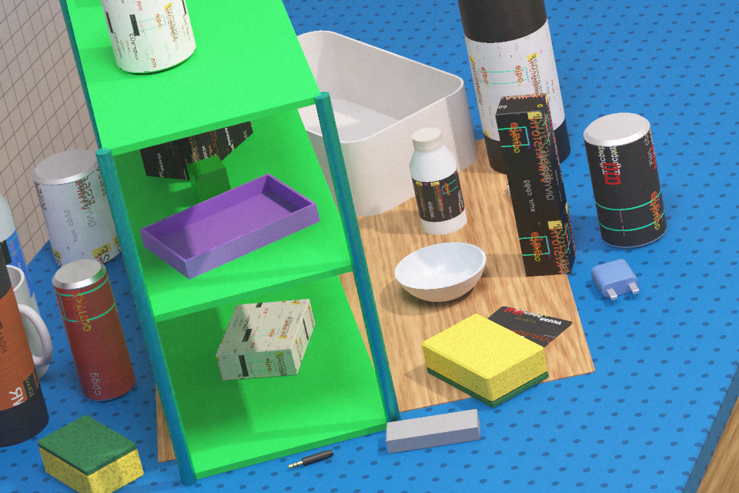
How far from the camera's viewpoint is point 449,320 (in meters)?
2.93

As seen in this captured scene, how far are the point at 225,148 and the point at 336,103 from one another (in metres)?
0.49

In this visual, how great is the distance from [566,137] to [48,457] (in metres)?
0.70

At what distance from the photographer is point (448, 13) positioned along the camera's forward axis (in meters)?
3.58

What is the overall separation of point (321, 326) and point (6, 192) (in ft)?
2.29

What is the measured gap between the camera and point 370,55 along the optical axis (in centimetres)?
332.9

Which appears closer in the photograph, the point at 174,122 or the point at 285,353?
the point at 174,122

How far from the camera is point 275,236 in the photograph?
276.4cm

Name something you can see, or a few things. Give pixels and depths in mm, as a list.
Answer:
- block [433,431]: 2731 mm
- card [530,324]: 2895 mm

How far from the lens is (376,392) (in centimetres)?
282.7

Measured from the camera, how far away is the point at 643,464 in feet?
8.68

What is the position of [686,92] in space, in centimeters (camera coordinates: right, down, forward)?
(34.3, -16.7, 327.5)

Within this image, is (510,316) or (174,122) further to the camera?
(510,316)

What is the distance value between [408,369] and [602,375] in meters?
0.19

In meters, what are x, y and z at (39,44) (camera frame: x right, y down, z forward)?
(-0.393, -0.241, 3.602)

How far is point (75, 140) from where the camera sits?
3.69 meters

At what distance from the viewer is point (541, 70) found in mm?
3128

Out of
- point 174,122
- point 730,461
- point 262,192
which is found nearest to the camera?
point 174,122
